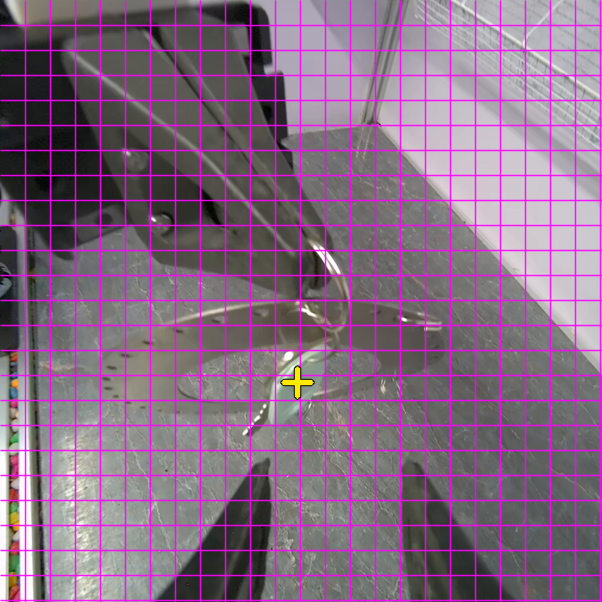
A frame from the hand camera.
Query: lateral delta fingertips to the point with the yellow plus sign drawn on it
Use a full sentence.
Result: The left/right displacement of the point with the yellow plus sign drawn on it relative to the tool tip is 10 millimeters left.
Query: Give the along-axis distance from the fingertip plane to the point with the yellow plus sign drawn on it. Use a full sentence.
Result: Only counting the approach direction, the point with the yellow plus sign drawn on it is forward of the fingertip plane by 16 millimeters.
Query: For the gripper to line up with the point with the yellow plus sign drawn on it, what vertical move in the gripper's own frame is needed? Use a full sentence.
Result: In the wrist view, the vertical jog that puts the tool tip in line with the point with the yellow plus sign drawn on it is 19 millimeters up.
